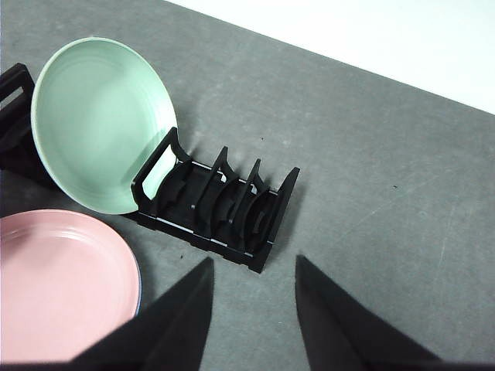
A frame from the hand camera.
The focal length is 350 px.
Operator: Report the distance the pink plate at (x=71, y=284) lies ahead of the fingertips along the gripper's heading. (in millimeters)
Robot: approx. 217 millimeters
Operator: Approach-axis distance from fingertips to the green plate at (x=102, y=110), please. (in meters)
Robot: approx. 0.322 meters
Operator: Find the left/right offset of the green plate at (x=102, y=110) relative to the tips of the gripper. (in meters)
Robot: left: 0.182 meters
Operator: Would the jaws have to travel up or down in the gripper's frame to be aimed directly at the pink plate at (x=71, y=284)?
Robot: down
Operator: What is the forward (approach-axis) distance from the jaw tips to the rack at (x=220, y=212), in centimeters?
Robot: approx. 31.2 centimeters
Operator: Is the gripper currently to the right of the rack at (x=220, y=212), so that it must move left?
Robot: yes
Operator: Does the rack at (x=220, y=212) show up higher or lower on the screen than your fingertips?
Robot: higher
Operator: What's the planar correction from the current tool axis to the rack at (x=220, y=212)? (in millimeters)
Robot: left: 44 millimeters and down: 130 millimeters
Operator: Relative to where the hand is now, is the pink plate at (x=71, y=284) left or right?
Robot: left
